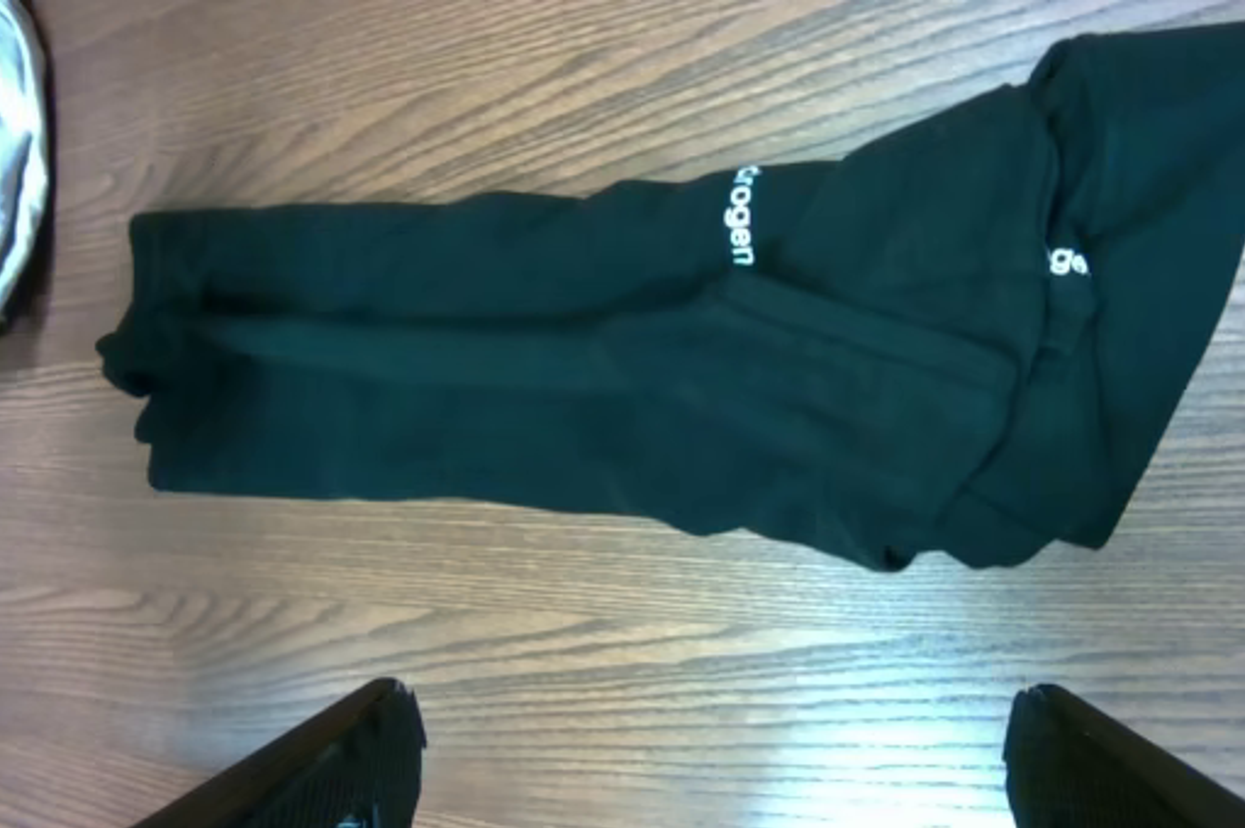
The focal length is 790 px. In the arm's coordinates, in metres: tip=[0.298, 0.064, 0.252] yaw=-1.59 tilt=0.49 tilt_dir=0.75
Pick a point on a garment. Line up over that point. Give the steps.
Garment: pixel (851, 354)
Going straight down, the gripper lands at: (914, 488)
Error right in the image ≈ -0.025 m
Error up in the image ≈ 0.050 m
Image right, in the arm's axes = (cos(yaw), sin(yaw)) = (cos(-1.59), sin(-1.59)) = (-0.019, -1.000)
Image up, in the arm's axes = (-sin(yaw), cos(yaw)) = (1.000, -0.019)
Move = error right × image right + error up × image up = -0.025 × (-0.019, -1.000) + 0.050 × (1.000, -0.019) = (0.050, 0.024) m
Target = tip + move = (0.298, 0.064) + (0.050, 0.024) = (0.348, 0.088) m
Length of the move = √(0.050² + 0.024²) = 0.055 m
Lined up before moving (within 0.02 m)? 0.055 ≥ 0.02, so no
